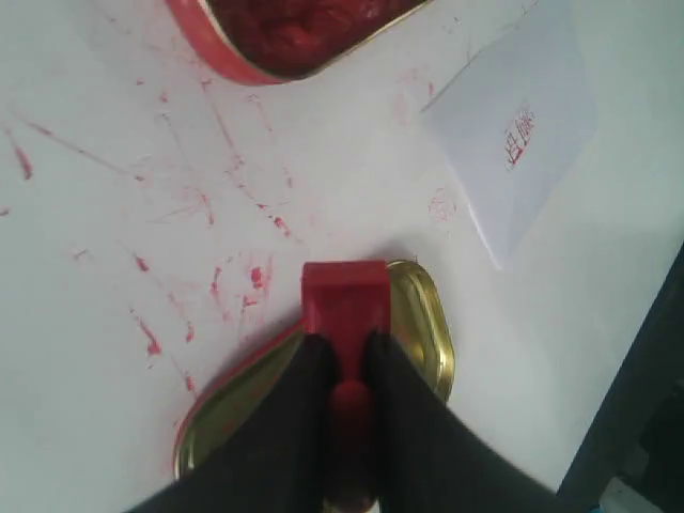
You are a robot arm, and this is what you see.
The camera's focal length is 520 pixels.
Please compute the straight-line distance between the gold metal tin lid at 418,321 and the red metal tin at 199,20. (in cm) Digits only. 15.7
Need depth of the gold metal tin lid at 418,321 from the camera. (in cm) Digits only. 24.5
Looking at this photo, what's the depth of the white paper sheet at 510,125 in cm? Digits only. 28.4
